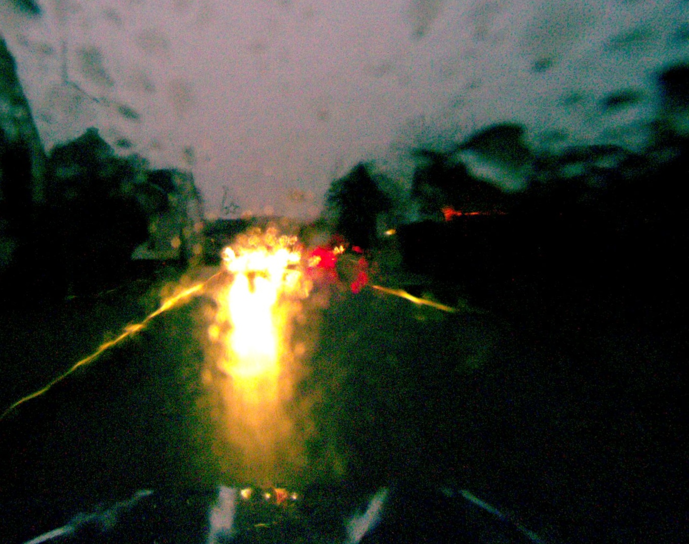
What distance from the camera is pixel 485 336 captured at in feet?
34.8

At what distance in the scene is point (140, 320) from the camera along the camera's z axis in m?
10.8

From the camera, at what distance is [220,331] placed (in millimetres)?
9649

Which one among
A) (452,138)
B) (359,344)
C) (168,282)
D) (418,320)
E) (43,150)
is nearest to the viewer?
(359,344)

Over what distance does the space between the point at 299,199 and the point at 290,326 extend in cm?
3412

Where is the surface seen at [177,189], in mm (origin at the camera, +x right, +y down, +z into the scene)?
(-17757, -8729, 46134)

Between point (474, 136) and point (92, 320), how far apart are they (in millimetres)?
29570

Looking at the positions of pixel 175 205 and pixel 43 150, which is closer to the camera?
pixel 43 150

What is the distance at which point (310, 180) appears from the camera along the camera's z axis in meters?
43.4

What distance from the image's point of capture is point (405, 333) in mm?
10356

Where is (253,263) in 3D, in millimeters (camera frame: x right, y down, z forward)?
(-6115, -518, 29911)

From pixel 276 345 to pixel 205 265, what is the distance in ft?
97.0

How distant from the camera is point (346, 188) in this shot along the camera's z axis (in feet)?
259

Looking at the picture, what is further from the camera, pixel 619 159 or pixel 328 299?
pixel 619 159

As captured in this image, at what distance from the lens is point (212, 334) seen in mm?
9248

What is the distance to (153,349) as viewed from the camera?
775 centimetres

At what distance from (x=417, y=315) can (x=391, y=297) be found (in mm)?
4939

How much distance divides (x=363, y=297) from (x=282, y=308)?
15.7 ft

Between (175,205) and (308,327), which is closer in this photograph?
(308,327)

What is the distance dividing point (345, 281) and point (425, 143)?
44.8ft

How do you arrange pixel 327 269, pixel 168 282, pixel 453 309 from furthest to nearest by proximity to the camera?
pixel 327 269 > pixel 168 282 > pixel 453 309

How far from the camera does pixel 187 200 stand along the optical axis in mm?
48122

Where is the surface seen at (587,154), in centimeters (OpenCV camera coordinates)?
(2075, -1057, 4775)
